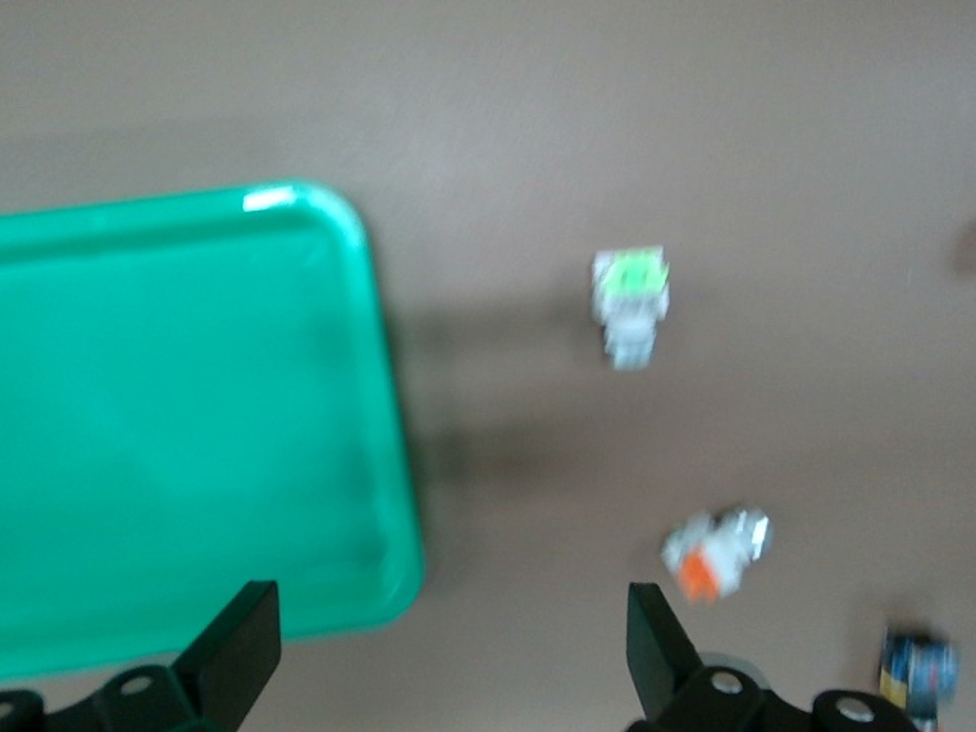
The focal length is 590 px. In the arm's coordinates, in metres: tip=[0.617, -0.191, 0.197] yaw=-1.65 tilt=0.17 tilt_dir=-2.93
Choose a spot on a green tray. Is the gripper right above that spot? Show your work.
Green tray: pixel (183, 429)
Where the gripper would land: (459, 391)
Gap right in the picture ≈ -0.168 m
Gap up in the picture ≈ -0.016 m
Picture right, in the arm's axes = (cos(yaw), sin(yaw)) = (cos(-1.65), sin(-1.65)) = (-0.079, -0.997)
Picture up, in the arm's axes = (-sin(yaw), cos(yaw)) = (0.997, -0.079)
Move = gap right * picture right + gap up * picture up = -0.168 * (-0.079, -0.997) + (-0.016) * (0.997, -0.079) = (-0.003, 0.169) m
Goal = tip + move = (0.617, -0.191) + (-0.003, 0.169) = (0.614, -0.022) m
Distance to move = sqrt((-0.003)^2 + 0.169^2) = 0.169 m
Lined up (within 0.02 m)? 0.169 >= 0.02, so no
